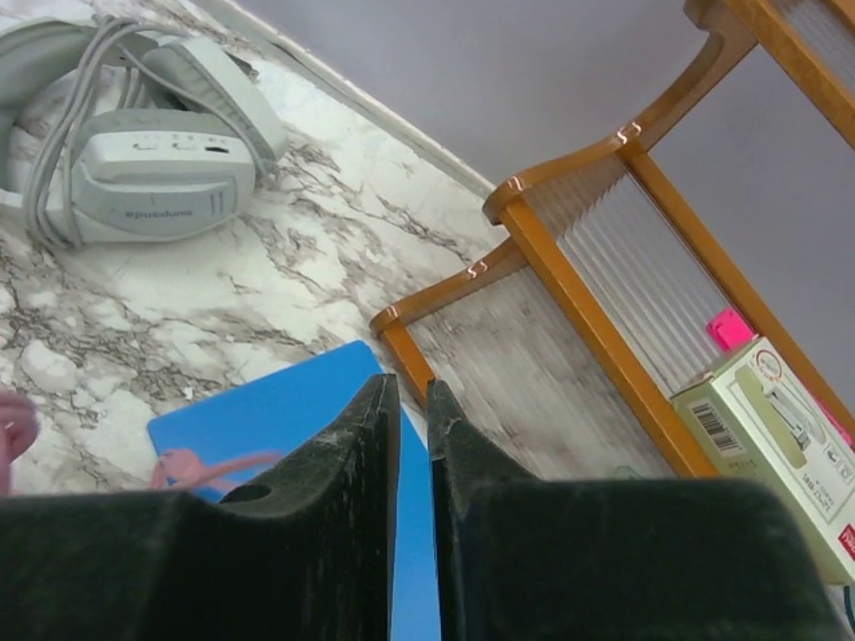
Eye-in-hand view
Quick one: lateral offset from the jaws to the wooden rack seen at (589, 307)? right 9.4cm
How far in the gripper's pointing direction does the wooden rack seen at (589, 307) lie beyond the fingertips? 11.2cm
